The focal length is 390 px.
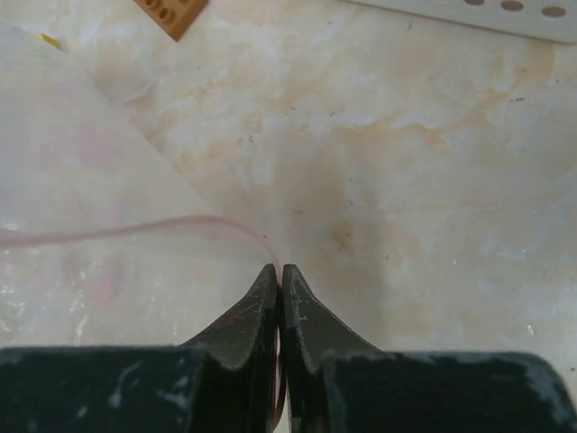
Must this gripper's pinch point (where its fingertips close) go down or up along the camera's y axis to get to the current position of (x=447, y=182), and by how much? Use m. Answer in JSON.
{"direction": "up", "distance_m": 0.037}

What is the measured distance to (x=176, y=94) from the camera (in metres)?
0.239

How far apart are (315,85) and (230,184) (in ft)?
0.229

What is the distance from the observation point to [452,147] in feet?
0.570

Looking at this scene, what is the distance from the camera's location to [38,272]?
258 millimetres

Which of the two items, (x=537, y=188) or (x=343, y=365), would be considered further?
(x=537, y=188)

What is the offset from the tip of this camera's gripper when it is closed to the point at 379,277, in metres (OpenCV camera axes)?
(0.044, 0.006, 0.030)

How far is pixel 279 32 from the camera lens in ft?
0.710

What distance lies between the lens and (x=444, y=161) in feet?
0.572

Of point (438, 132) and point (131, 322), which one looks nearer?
point (438, 132)

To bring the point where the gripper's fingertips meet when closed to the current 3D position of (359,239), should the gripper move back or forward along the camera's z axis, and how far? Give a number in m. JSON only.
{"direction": "forward", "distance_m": 0.036}

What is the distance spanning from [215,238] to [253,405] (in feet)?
0.556

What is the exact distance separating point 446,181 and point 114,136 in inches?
7.99

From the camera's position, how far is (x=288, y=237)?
0.198 m

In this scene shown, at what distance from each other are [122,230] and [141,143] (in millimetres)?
55

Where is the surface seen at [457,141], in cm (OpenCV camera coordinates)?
(7.6, -3.4, 17.3)

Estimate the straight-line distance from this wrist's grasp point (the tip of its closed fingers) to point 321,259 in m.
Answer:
0.045

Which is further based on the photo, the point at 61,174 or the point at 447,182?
the point at 61,174

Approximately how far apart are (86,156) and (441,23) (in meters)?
0.226

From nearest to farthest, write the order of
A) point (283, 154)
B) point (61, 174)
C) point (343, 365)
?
point (343, 365)
point (283, 154)
point (61, 174)

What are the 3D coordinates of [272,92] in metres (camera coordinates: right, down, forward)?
(-0.009, -0.068, 0.213)

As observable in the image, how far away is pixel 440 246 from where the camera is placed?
0.170m

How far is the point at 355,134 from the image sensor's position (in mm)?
192

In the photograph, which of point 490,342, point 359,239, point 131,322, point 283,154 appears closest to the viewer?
point 490,342

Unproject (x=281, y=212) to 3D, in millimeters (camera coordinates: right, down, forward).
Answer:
(-3, -2, 201)

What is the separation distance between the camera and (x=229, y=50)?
22.8 cm
